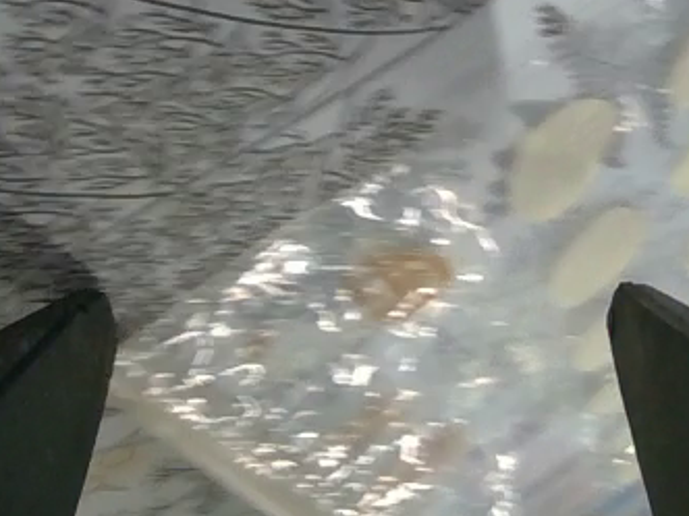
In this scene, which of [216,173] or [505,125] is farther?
[505,125]

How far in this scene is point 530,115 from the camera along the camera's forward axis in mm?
173

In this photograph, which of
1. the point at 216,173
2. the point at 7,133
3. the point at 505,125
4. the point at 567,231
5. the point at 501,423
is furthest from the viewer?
the point at 501,423

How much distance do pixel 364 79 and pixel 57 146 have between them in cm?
4.9

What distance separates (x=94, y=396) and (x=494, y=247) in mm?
95

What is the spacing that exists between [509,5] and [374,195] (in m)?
0.042

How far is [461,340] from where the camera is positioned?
0.726ft

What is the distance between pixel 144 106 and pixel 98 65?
1.0 centimetres

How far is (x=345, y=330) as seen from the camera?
0.194m

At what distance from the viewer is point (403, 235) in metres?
0.180

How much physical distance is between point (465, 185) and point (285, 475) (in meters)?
0.091

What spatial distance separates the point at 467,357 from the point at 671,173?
0.222ft

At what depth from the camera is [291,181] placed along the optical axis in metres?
0.154

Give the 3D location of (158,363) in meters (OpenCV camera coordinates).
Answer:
(-0.035, 0.020, 0.171)

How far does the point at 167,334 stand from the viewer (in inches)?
6.54

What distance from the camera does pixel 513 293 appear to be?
21.7 centimetres

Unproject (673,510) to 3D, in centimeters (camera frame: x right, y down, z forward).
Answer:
(4.4, 3.4, 12.2)

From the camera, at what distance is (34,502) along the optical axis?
11.8 centimetres

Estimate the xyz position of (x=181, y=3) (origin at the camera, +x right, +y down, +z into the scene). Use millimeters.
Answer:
(-22, -34, 119)

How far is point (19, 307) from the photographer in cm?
14.4

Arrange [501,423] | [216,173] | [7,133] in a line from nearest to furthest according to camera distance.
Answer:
[7,133]
[216,173]
[501,423]

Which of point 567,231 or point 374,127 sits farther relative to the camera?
point 567,231

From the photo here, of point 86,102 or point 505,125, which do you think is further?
point 505,125
